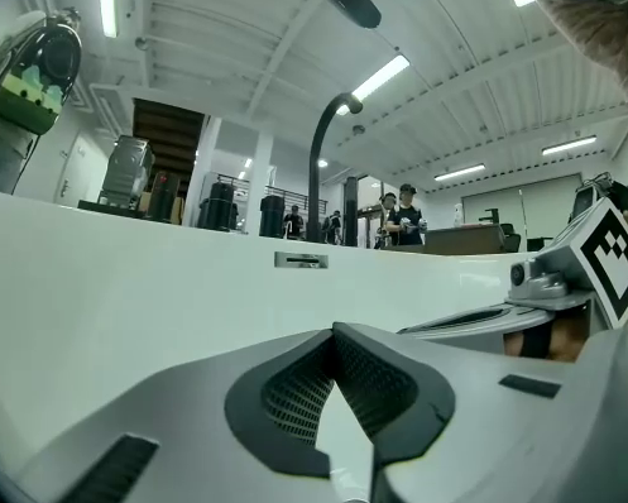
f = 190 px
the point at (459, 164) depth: 317.5 centimetres
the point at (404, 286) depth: 49.2 centimetres
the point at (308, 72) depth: 178.9 centimetres
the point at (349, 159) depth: 365.2 centimetres
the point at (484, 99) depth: 151.9 centimetres
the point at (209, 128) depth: 251.6 centimetres
